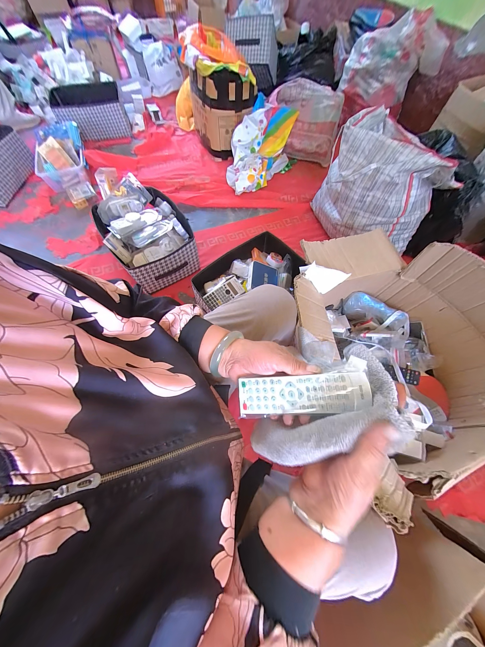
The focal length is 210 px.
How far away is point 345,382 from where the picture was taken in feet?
0.802

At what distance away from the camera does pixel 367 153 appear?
2.457 feet

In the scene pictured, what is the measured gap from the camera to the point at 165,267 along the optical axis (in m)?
0.857

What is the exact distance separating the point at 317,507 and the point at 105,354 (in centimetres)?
26.2

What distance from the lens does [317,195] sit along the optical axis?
1.113 metres

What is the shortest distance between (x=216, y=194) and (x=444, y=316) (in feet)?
4.160

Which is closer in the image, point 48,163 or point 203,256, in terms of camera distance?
point 203,256

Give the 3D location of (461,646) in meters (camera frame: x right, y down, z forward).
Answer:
(0.503, 0.741, 0.478)

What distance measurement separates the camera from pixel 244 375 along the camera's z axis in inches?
11.35

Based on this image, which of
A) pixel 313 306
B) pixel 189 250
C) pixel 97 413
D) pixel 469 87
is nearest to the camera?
pixel 97 413

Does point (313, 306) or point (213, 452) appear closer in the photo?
point (213, 452)

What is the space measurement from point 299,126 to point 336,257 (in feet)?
4.001

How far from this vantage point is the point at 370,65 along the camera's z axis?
3.834 feet

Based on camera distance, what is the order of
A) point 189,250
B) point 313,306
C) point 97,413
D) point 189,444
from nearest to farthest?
point 97,413 < point 189,444 < point 313,306 < point 189,250

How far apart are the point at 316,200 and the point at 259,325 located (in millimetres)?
1053

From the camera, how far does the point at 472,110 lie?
104.5 centimetres

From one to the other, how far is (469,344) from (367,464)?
0.648 meters

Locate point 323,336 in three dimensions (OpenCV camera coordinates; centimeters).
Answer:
(17.9, 2.8, 45.7)

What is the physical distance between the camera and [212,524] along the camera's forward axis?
0.192m

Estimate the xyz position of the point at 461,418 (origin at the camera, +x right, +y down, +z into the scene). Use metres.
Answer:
(0.612, 0.264, 0.580)

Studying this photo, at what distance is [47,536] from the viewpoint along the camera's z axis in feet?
0.361

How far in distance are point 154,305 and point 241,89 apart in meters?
1.521

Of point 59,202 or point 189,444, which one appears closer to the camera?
point 189,444
